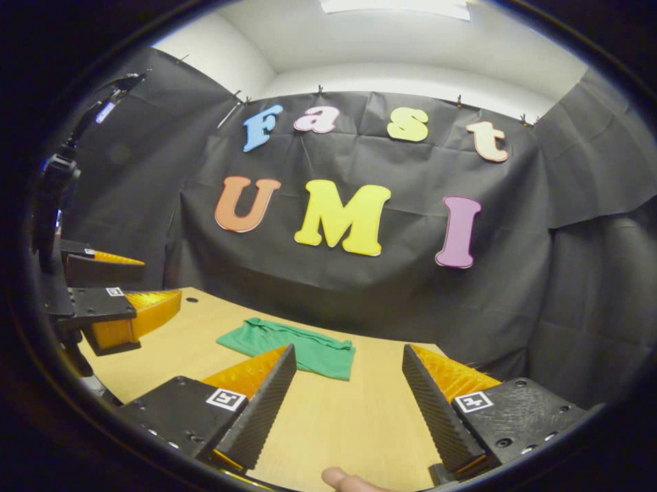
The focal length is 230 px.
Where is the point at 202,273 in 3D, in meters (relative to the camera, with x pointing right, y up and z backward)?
(-0.643, -0.150, -0.973)

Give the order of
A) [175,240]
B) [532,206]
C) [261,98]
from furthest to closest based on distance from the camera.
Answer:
[261,98] > [175,240] > [532,206]

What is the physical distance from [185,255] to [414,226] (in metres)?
1.111

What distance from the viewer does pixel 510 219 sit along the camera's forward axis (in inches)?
25.94

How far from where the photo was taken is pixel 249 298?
0.907m

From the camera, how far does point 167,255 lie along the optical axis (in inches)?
36.70

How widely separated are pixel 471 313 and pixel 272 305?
2.645 ft

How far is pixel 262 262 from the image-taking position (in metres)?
0.892

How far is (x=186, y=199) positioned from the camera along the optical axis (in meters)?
0.966

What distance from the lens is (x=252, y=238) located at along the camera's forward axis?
0.920m

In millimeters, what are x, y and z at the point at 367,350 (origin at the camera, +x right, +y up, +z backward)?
(117, -384, -633)

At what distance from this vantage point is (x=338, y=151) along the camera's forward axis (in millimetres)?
914

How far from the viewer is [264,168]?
3.256 ft

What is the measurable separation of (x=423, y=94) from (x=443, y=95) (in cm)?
12.1

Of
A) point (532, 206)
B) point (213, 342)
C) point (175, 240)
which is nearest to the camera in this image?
point (213, 342)

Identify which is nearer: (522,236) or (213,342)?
(213,342)

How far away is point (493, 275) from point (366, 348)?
56.6 cm

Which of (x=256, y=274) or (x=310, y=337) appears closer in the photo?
(x=310, y=337)

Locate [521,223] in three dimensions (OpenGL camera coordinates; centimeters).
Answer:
(78.0, 11.4, -63.9)

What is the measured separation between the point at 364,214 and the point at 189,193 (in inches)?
35.87

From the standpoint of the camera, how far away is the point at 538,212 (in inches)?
23.85

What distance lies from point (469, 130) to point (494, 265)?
0.740m

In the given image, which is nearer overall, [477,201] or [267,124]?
[477,201]
